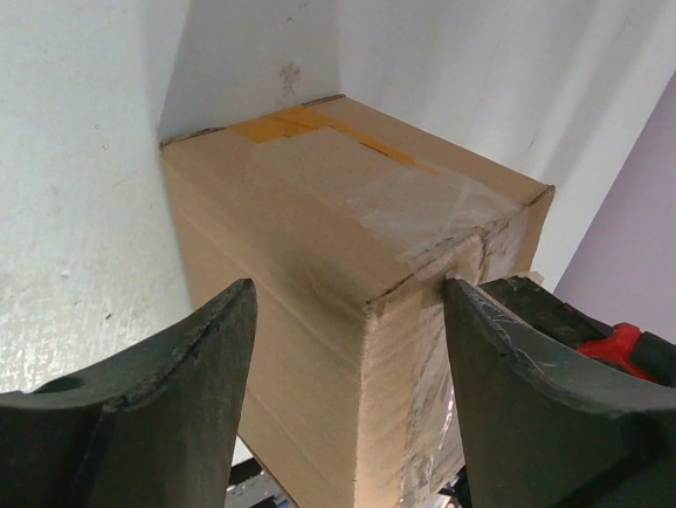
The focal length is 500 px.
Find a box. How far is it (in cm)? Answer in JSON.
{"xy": [333, 206], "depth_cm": 16.5}
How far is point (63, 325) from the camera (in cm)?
20.5
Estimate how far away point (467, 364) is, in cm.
11.7
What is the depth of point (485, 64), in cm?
32.7
